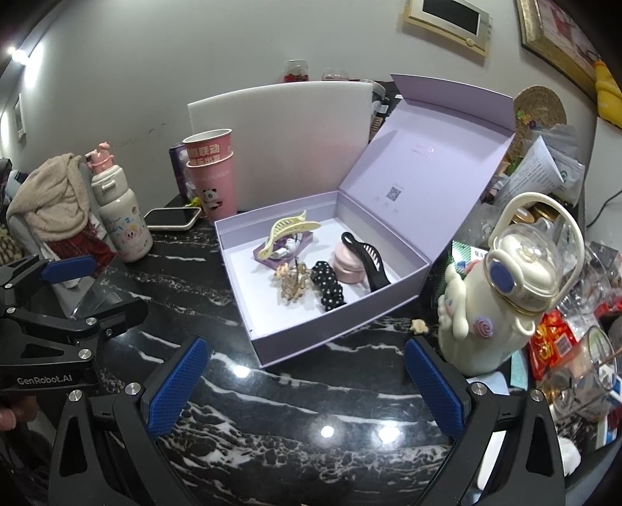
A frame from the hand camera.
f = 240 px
What's the z-distance of point 325,206 from the camera?
a: 119mm b: 276mm c: 181mm d: 419mm
Answer: d
Measure point 121,147 to point 325,206, straight line.
a: 1382mm b: 889mm c: 2148mm
Answer: b
Answer this for the image: point 121,147 closer to the camera than point 318,289?
a: Yes b: No
Answer: b
State how much farther from the camera point 190,87 is than point 400,292.
a: 502mm b: 233mm
Answer: b
If I'm looking through this camera, how far away is point 264,436?
a: 298mm b: 799mm c: 488mm d: 182mm
Answer: d
Say how far point 264,436 is from point 365,226.
a: 319mm b: 597mm c: 171mm
Answer: a
Can you tell how far point 365,226 is from the camera?
a: 368mm b: 193mm c: 101mm d: 702mm
Answer: a
